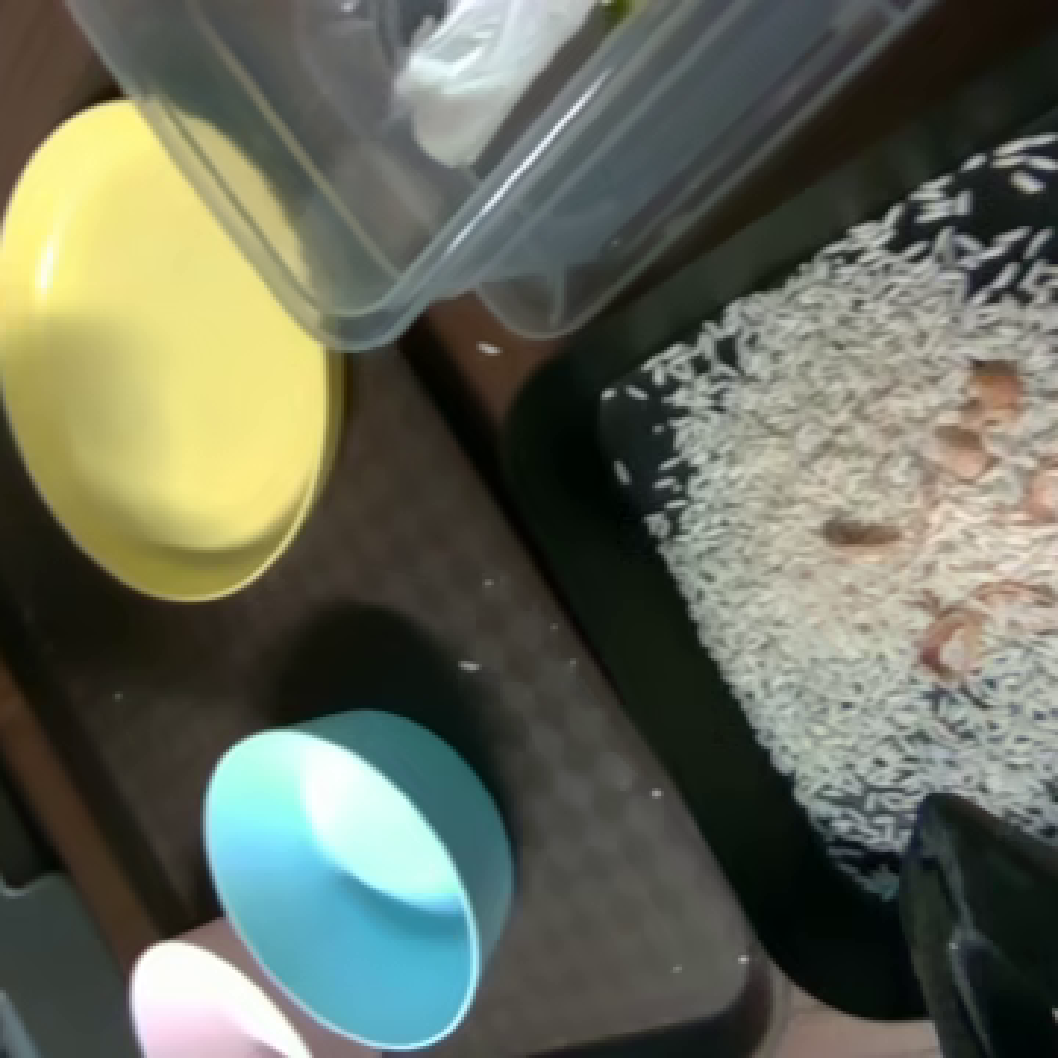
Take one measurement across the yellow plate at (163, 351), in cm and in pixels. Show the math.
Physical span ≈ 17.8 cm
Opposite edges: (7, 207), (286, 545)
Apparent span = √((286 − 7)² + (545 − 207)²) = 438 px
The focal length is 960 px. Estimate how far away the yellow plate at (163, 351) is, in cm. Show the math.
Distance = focal length × physical span / apparent span = 960 × 17.8 / 438 = 39.0 cm
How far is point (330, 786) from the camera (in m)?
0.379
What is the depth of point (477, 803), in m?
0.322
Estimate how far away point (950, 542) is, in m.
0.233
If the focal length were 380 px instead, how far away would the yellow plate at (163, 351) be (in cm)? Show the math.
Distance = focal length × physical span / apparent span = 380 × 17.8 / 438 = 15.4 cm
